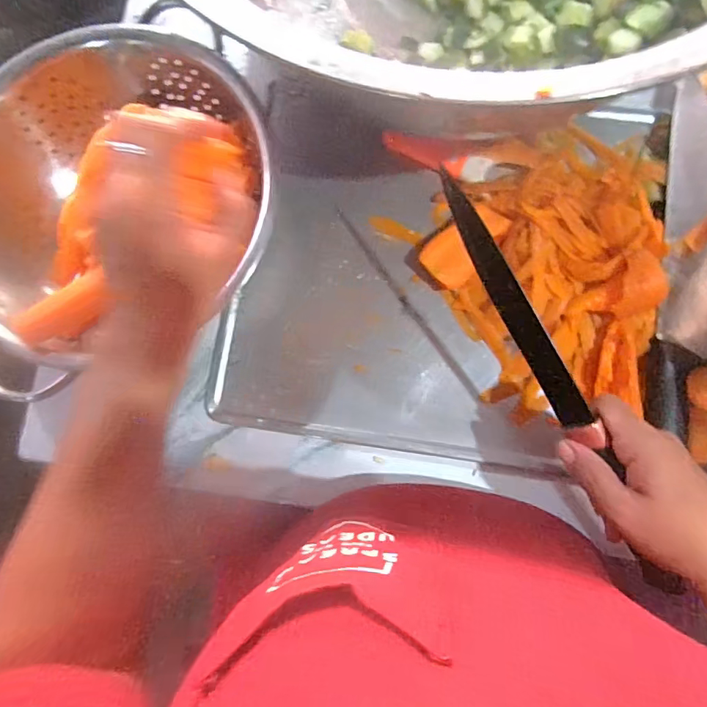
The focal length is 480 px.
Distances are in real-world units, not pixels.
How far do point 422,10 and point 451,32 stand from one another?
55mm

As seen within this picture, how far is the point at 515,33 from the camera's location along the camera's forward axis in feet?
1.329

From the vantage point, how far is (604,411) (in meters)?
0.302

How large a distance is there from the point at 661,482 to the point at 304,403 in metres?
0.269

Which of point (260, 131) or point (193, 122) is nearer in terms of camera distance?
point (193, 122)

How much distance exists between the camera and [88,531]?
25.8 cm

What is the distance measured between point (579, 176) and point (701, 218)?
0.351 feet

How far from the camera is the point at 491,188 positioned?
0.418m

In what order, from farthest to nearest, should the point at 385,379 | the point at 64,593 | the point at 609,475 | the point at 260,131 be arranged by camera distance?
the point at 385,379, the point at 260,131, the point at 609,475, the point at 64,593

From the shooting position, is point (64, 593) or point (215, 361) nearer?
point (64, 593)

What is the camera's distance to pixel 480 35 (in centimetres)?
42.7

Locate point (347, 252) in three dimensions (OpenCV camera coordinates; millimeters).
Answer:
(-4, -92, 438)

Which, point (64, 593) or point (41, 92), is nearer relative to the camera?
point (64, 593)

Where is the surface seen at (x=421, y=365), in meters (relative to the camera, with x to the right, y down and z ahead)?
(0.060, 0.011, 0.416)

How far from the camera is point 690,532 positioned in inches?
10.30

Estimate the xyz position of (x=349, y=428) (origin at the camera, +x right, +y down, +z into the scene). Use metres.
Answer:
(-0.003, 0.065, 0.413)

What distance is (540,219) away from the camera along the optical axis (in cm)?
38.4

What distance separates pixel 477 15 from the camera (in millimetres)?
420

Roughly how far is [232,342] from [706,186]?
1.429 feet

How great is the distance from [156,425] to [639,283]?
0.347 m

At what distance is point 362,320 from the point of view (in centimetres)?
42.9

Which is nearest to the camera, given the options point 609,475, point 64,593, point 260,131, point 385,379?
point 64,593

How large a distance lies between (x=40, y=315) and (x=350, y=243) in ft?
0.819
